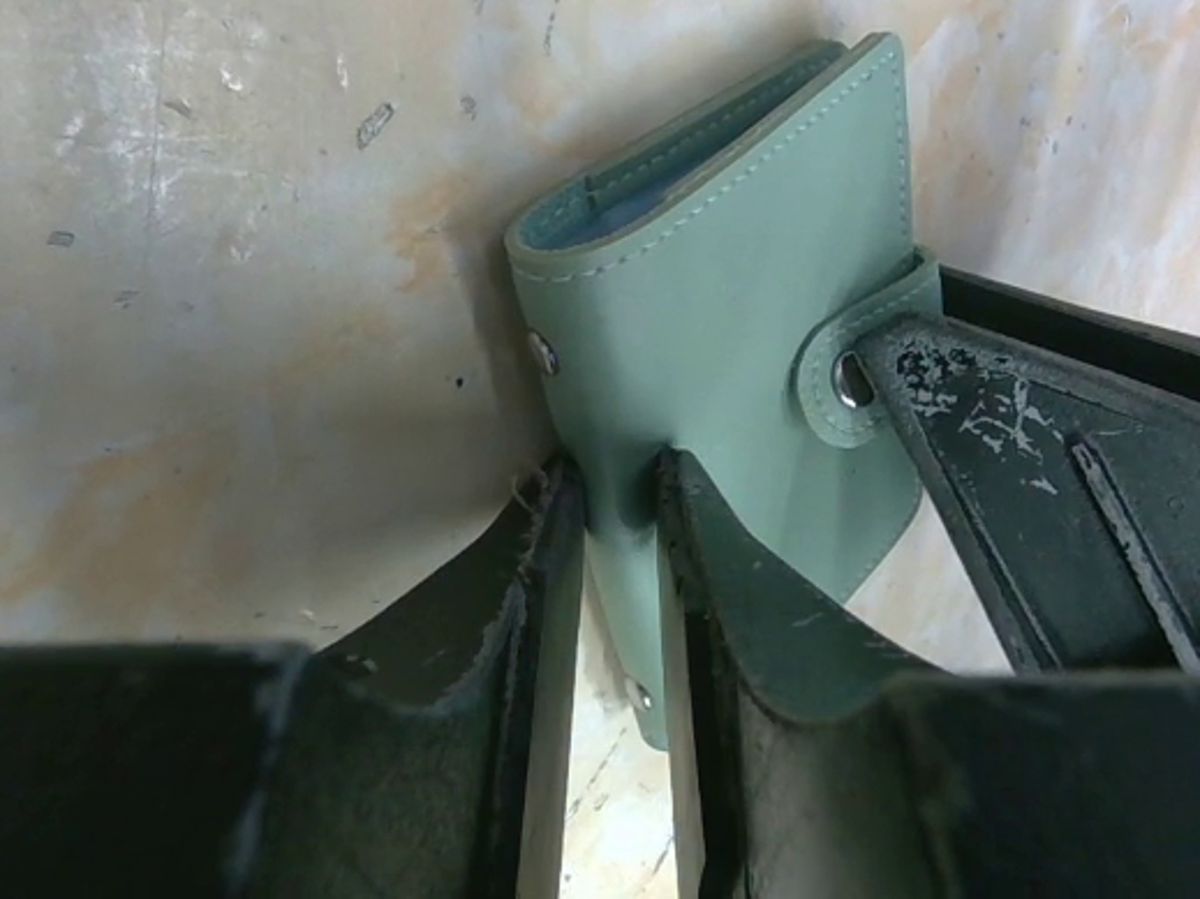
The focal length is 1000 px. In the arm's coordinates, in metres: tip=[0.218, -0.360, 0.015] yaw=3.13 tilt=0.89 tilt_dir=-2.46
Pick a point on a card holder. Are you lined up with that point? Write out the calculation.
Card holder: at (727, 345)
Spot straight below the gripper: (613, 474)
Error right in the picture: about 0.015 m
Error up in the picture: about 0.019 m
Picture right, in the arm's axes = (cos(yaw), sin(yaw)) = (cos(3.13), sin(3.13)) = (-1.000, 0.012)
Picture up, in the arm's axes = (-sin(yaw), cos(yaw)) = (-0.012, -1.000)
Move = error right * picture right + error up * picture up = 0.015 * (-1.000, 0.012) + 0.019 * (-0.012, -1.000) = (-0.015, -0.019) m
New position = tip + move = (0.218, -0.360) + (-0.015, -0.019) = (0.203, -0.379) m
Distance to move = sqrt((-0.015)^2 + (-0.019)^2) = 0.024 m
Lined up (within 0.02 m)? 0.024 >= 0.02, so no
